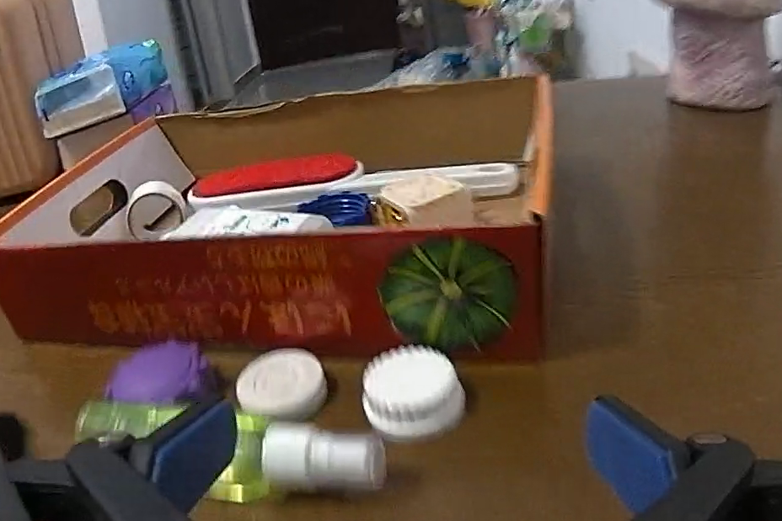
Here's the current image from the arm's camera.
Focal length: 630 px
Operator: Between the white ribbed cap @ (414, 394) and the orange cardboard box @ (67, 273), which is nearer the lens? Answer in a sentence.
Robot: Between the orange cardboard box @ (67, 273) and the white ribbed cap @ (414, 394), the one that comes first in depth is the white ribbed cap.
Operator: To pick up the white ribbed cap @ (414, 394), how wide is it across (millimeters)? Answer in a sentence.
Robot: The span of the white ribbed cap @ (414, 394) from edge to edge is 39 mm.
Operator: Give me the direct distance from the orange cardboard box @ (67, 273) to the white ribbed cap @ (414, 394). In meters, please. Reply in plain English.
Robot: Straight-line distance, the orange cardboard box @ (67, 273) to the white ribbed cap @ (414, 394): 0.19 m.
